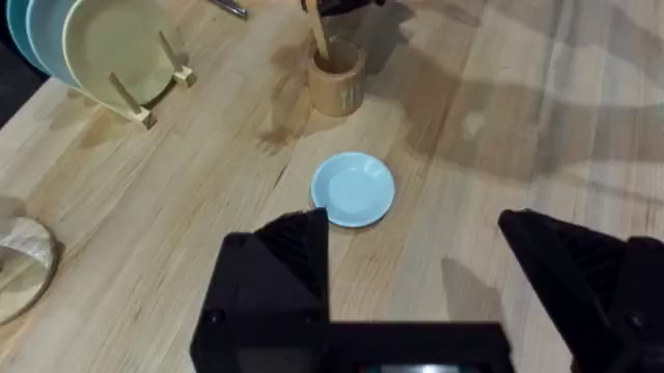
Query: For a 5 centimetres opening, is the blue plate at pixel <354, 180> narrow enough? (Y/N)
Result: N
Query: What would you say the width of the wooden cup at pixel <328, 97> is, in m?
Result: approximately 0.056 metres
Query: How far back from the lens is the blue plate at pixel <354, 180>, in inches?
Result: approximately 14.5 inches
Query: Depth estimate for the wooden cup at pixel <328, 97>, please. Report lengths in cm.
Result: approximately 38.4 centimetres
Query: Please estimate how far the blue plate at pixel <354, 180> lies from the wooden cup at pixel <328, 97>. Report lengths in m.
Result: approximately 0.090 metres
